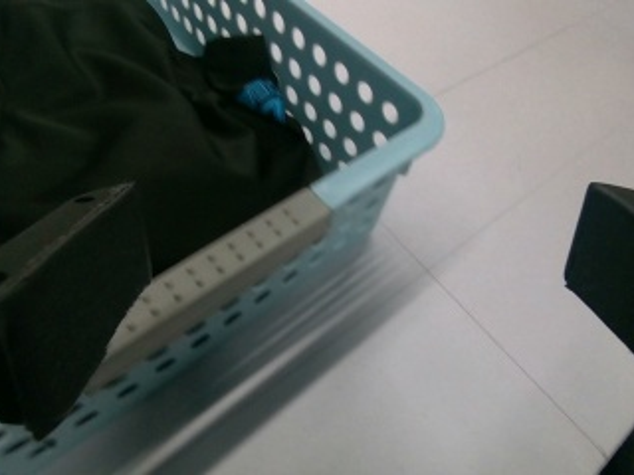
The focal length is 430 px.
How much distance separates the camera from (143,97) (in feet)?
0.638

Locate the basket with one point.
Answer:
[375, 149]

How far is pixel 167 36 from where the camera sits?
0.830 ft

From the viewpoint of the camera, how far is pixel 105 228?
2.95 inches

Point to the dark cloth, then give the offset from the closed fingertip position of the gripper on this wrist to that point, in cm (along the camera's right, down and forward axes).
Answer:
(78, 127), offset (-10.9, -4.2, 7.6)

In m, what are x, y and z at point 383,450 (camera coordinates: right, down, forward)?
(0.026, 0.085, 0.170)

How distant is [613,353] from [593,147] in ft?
0.469

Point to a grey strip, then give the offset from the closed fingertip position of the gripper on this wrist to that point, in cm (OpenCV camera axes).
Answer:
(226, 262), offset (-3.2, 1.1, 0.8)

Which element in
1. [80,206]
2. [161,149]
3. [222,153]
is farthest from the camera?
[222,153]

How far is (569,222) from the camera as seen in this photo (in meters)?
0.240

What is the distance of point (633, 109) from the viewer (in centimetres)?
30.0

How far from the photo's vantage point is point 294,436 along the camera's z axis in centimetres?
17.1

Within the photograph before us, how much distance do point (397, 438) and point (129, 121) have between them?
0.558 feet

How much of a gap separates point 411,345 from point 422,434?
0.123ft

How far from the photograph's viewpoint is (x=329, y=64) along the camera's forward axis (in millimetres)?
188

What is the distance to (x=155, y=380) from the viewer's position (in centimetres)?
16.7

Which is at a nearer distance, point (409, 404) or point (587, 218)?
point (587, 218)

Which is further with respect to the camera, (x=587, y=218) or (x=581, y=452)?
(x=581, y=452)

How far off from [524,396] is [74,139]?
0.721 ft

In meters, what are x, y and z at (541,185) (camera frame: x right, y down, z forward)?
(0.135, -0.031, 0.253)
